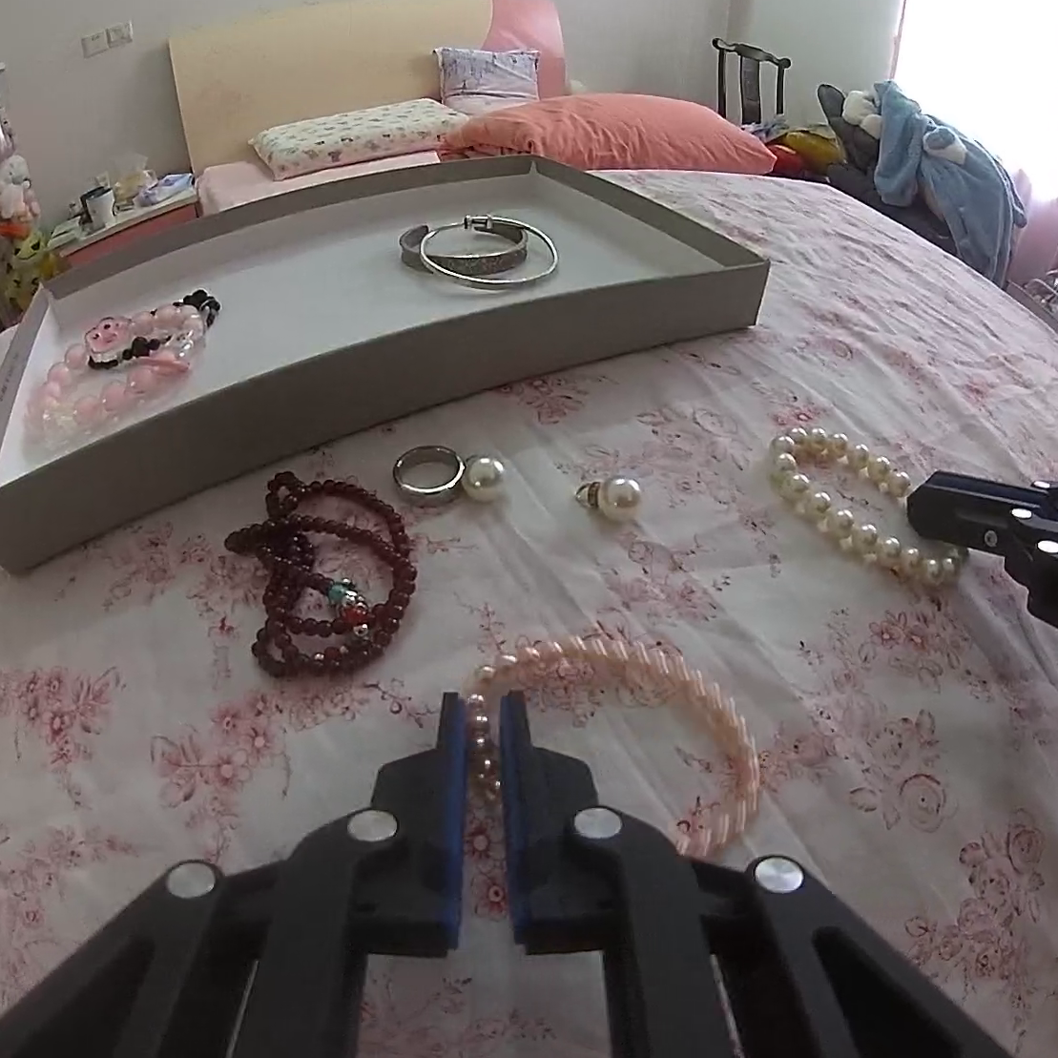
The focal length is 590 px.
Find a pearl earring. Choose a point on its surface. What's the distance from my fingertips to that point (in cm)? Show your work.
Where the fingertips would meet: at (481, 722), depth ≈ 13.1 cm
Pearl earring: at (614, 496), depth ≈ 16.1 cm
Forward = object depth - fingertip depth = 16.1 - 13.1 = 3.0 cm
Right of the fingertips ≈ 3.7 cm
Down from the fingertips ≈ -5.5 cm
Total distance = sqrt(forward^2 + right^2 + down^2) = sqrt(3.0^2 + 3.7^2 + (-5.5)^2) = 7.3 cm
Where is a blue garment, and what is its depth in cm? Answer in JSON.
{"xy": [901, 173], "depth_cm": 116.8}
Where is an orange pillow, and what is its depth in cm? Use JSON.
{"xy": [582, 130], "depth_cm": 95.4}
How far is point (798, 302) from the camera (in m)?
0.262
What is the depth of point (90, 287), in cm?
25.2
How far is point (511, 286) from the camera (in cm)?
24.8
